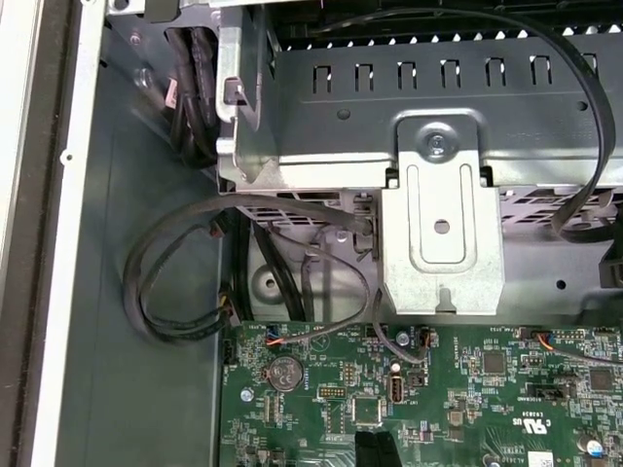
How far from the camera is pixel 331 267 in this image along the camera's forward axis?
24.0 centimetres

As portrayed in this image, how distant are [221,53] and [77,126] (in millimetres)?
46

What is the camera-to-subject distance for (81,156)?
10.8cm

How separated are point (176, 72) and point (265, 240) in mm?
118

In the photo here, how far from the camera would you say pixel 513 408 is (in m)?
0.208

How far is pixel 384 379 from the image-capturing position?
21.5 centimetres

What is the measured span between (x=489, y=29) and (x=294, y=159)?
0.321 ft

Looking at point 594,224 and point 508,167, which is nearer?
point 508,167

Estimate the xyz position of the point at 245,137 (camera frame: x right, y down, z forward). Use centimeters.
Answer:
(-1.9, -3.0, 11.5)

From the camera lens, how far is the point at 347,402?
215 millimetres

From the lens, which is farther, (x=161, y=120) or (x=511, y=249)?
(x=511, y=249)

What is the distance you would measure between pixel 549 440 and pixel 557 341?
5.2 cm

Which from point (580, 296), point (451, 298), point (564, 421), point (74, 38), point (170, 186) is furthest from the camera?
point (580, 296)

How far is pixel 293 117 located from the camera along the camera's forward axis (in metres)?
0.159

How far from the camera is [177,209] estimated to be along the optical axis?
0.143 m

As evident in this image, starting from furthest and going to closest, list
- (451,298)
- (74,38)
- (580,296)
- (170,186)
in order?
1. (580,296)
2. (170,186)
3. (451,298)
4. (74,38)

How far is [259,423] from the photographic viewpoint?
0.716ft

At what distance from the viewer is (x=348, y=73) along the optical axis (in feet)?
0.530

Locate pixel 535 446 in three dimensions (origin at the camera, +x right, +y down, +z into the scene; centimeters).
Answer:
(12.0, 11.1, 20.4)

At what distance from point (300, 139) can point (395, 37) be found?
0.206 feet

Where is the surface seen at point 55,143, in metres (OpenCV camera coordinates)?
(-0.074, -0.028, 0.111)

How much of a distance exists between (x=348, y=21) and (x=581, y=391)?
22.3 cm

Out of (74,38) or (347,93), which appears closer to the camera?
(74,38)
